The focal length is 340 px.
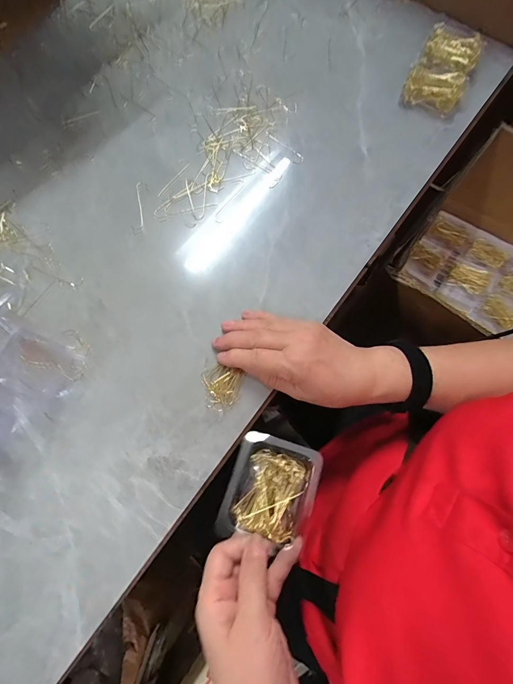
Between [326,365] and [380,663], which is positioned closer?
[380,663]

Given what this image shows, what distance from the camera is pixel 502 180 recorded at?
1.796 feet

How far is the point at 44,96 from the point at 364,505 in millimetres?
614

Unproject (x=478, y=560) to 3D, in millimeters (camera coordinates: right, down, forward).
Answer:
(125, 123, 190)

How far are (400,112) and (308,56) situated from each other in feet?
0.512

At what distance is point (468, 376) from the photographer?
31.6cm

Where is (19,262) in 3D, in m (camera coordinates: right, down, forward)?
(-0.253, -0.085, 0.359)

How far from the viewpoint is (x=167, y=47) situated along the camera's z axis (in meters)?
0.458

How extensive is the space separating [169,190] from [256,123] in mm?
143

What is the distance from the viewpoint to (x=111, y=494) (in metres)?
0.301

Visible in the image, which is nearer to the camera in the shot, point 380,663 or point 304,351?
point 380,663

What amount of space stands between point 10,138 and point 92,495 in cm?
42.6

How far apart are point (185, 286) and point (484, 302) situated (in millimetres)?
568

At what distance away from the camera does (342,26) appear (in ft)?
1.565

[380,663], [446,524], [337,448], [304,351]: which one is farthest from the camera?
[337,448]

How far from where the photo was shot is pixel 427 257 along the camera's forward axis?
0.654 m

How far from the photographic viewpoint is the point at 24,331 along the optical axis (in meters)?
0.336

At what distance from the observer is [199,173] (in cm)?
39.7

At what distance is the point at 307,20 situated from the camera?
487mm

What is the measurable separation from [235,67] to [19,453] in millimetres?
521

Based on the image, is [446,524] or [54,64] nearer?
[446,524]

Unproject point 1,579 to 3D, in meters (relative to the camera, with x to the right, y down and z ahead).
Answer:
(-0.215, 0.200, 0.284)

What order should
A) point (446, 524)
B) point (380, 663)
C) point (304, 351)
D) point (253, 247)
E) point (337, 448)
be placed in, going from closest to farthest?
point (380, 663) < point (446, 524) < point (304, 351) < point (253, 247) < point (337, 448)
